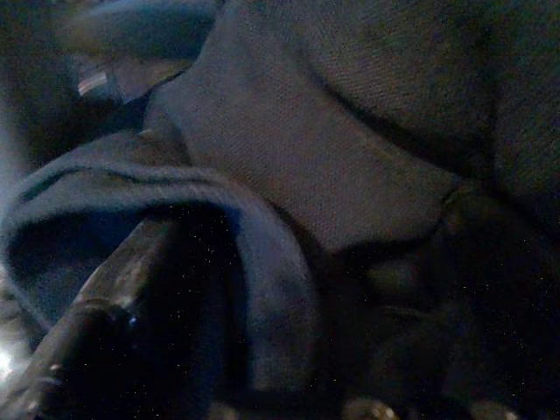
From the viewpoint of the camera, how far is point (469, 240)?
0.084m

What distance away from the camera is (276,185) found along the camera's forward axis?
0.264 ft

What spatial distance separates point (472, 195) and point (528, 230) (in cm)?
1.4

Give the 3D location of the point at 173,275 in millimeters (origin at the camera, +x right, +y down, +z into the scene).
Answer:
(-19, 13, 64)

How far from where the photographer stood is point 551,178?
0.072 m

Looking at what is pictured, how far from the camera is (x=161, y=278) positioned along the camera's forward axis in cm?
6.1

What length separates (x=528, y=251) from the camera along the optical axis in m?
0.071

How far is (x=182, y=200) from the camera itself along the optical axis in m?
0.071

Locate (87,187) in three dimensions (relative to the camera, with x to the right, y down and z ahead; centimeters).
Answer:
(-4.0, -0.4, 7.3)

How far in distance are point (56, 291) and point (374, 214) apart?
0.249 feet

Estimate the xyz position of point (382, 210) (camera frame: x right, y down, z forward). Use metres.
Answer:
(0.024, 0.001, 0.082)

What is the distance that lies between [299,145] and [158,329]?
4.8 centimetres

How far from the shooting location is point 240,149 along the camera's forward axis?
84 mm

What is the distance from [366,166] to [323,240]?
1.9 centimetres

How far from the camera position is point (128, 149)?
84 millimetres

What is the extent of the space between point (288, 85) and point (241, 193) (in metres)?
0.029

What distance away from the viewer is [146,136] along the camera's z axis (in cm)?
9.3
